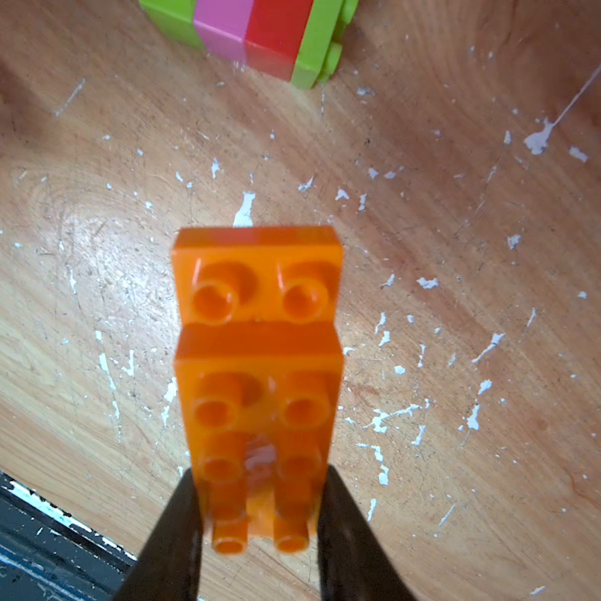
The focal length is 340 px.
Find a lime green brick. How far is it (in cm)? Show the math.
Location: (318, 53)
Opposite edges: (304, 35), (341, 48)
Size in pixels = sqrt((341 - 304)^2 + (48 - 35)^2) = 39 px
Physical size ≈ 1.5 cm
Distance = focal length * physical size / size in pixels = 340 * 1.5 / 39 = 13.1 cm
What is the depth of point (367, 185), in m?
0.165
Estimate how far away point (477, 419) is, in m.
0.204
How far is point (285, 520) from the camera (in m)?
0.088
